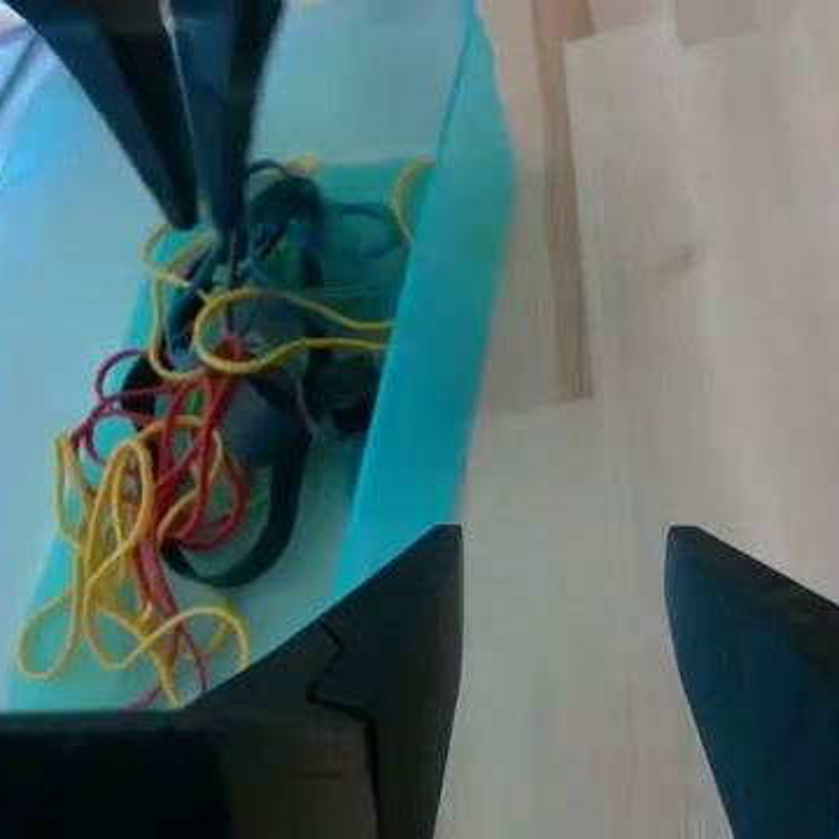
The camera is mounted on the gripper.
The shallow translucent green plastic bin at (381, 89) has a depth from the camera of 27.6 centimeters.
To line up with the shallow translucent green plastic bin at (381, 89), the gripper must shift left.
Judging by the wrist camera, the tool tip reaches alignment with the shallow translucent green plastic bin at (381, 89) by moving up.
